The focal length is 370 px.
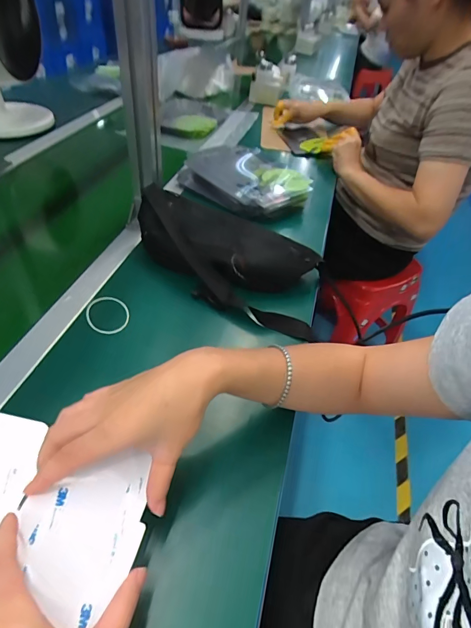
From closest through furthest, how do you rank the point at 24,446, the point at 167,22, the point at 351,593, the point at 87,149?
the point at 24,446 < the point at 351,593 < the point at 87,149 < the point at 167,22

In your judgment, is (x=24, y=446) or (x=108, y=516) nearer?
(x=108, y=516)

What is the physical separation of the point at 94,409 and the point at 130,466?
0.061 m

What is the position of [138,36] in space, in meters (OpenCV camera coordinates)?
(-0.112, -0.320, 0.422)

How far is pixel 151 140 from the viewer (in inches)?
20.71

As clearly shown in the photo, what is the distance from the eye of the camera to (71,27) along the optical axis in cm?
169.4

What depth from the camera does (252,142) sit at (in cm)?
104.8

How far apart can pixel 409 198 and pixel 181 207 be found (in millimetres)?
481

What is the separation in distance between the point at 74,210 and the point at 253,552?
91.5cm

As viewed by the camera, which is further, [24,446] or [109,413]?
[24,446]

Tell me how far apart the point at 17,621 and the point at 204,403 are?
0.159 metres

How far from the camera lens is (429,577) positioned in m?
0.237

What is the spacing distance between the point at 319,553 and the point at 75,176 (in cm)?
94.5

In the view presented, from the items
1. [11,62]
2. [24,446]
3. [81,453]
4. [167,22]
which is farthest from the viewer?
[167,22]

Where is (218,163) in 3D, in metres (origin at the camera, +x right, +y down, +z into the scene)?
(-0.033, -0.287, 0.699)

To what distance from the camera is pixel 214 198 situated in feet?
2.252

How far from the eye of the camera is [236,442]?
1.315 ft

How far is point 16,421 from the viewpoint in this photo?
0.327 m

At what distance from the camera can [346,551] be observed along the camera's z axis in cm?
41.0

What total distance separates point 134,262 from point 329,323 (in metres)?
0.930

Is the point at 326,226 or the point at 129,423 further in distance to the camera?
the point at 326,226

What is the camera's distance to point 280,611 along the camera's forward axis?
0.400 m

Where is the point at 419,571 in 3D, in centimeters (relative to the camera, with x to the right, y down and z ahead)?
(12.4, 17.4, 24.7)
